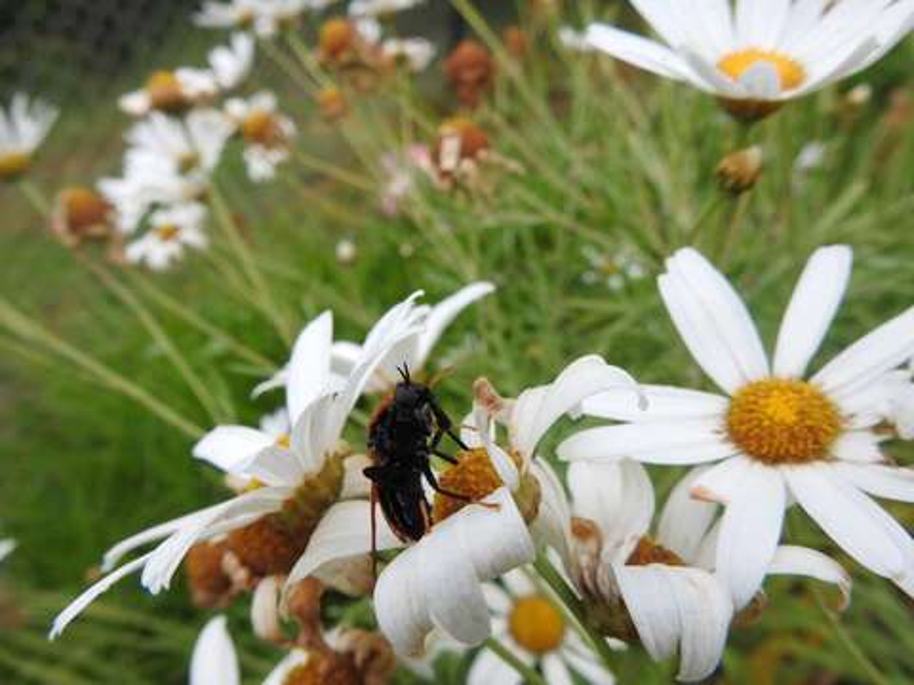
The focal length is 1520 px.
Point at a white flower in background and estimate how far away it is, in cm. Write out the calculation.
Pixel: (280, 486)
Opposite edges: (52, 634), (414, 333)
Apparent span = √((414 − 52)² + (634 − 333)²) = 471 px
Actual span ≈ 4.7 cm
Distance from the camera = focal length × actual span ÷ apparent span = 1520 × 4.7 ÷ 471 = 15.2 cm
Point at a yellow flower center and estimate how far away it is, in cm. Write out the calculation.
Pixel: (286, 526)
Opposite edges: (244, 566), (341, 470)
Apparent span = √((341 − 244)² + (566 − 470)²) = 136 px
Actual span ≈ 1.4 cm
Distance from the camera = focal length × actual span ÷ apparent span = 1520 × 1.4 ÷ 136 = 15.6 cm
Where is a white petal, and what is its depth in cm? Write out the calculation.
Pixel: (650, 442)
Opposite edges: (558, 446), (732, 446)
Apparent span = 732 − 558 = 174 px
Actual span ≈ 1.7 cm
Distance from the camera = focal length × actual span ÷ apparent span = 1520 × 1.7 ÷ 174 = 14.9 cm
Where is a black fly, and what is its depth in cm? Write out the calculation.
Pixel: (406, 457)
Opposite edges: (400, 539), (408, 370)
Apparent span = √((408 − 400)² + (539 − 370)²) = 169 px
Actual span ≈ 1.6 cm
Distance from the camera = focal length × actual span ÷ apparent span = 1520 × 1.6 ÷ 169 = 14.4 cm
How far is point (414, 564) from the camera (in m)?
0.134
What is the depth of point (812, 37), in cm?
19.2
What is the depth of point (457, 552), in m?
0.131
